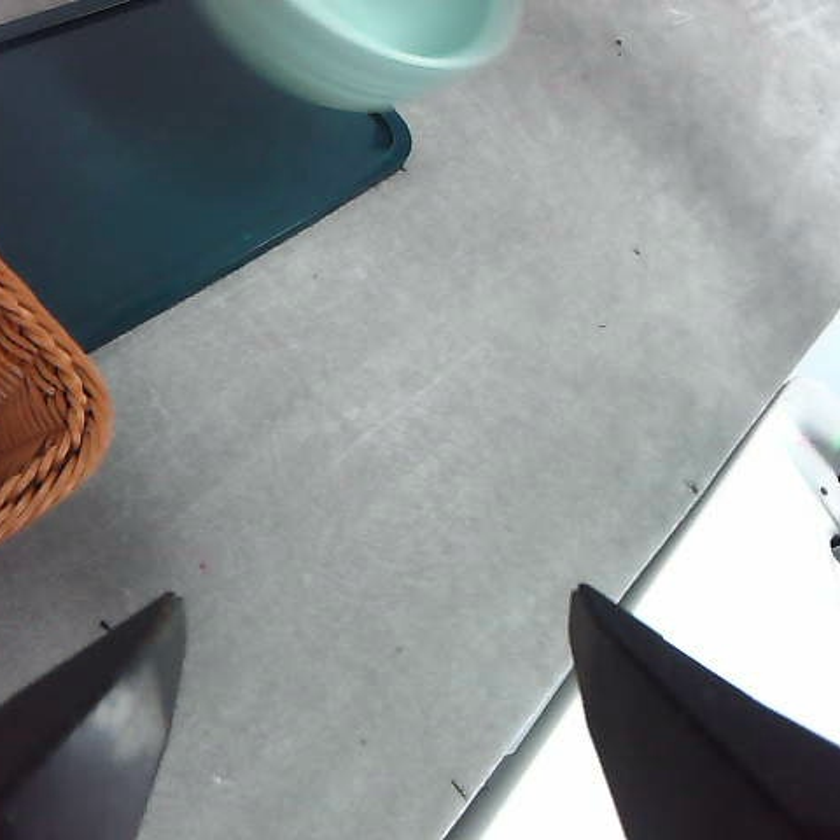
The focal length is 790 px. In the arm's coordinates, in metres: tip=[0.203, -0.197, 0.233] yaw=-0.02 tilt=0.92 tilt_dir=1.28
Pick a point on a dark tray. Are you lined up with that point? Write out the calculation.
Dark tray: pixel (125, 161)
Where the gripper would land if lowered straight down: (198, 766)
Gap right in the image ≈ -0.068 m
Gap up in the image ≈ 0.266 m
Image right, in the arm's axes = (cos(yaw), sin(yaw)) = (cos(-0.02), sin(-0.02)) = (1.000, -0.020)
Image up, in the arm's axes = (-sin(yaw), cos(yaw)) = (0.020, 1.000)
Move = gap right * image right + gap up * image up = -0.068 * (1.000, -0.020) + 0.266 * (0.020, 1.000) = (-0.063, 0.267) m
Target = tip + move = (0.203, -0.197) + (-0.063, 0.267) = (0.140, 0.070) m
Distance to move = sqrt((-0.063)^2 + 0.267^2) = 0.274 m
Lined up (within 0.02 m)? 0.274 >= 0.02, so no
